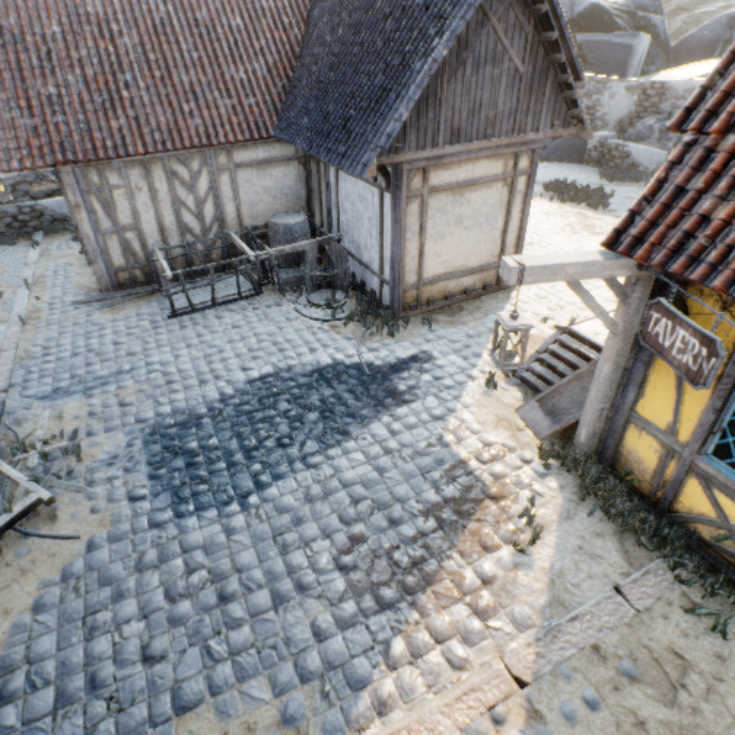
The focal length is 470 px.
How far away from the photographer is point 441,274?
9207 mm

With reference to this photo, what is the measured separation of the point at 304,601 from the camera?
16.0 feet

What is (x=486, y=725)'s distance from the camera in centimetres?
412

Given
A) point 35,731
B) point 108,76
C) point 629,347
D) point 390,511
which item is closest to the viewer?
point 35,731

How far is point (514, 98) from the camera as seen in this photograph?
310 inches

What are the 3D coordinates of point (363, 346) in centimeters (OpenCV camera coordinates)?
(-9, -42, 853)

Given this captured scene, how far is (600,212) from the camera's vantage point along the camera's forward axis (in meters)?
14.1

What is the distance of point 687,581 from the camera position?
202 inches

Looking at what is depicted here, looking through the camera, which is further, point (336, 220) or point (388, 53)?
point (336, 220)

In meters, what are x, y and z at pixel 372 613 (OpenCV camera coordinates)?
(0.03, 2.39, 4.80)

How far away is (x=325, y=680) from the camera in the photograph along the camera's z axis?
434 cm

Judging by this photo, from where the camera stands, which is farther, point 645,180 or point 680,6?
point 680,6

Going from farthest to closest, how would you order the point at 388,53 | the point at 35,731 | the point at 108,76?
the point at 108,76 → the point at 388,53 → the point at 35,731

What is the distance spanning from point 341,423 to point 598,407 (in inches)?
131

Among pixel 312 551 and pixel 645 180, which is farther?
pixel 645 180

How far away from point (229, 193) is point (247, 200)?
0.45 m

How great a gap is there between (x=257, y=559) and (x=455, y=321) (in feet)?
18.9

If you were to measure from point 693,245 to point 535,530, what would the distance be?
317cm

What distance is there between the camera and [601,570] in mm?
5192

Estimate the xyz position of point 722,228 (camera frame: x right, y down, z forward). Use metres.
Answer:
(2.94, -1.18, 4.03)

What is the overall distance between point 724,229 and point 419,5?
6120 mm

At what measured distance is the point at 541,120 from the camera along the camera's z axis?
27.4 ft

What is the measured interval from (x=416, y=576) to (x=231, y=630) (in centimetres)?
192
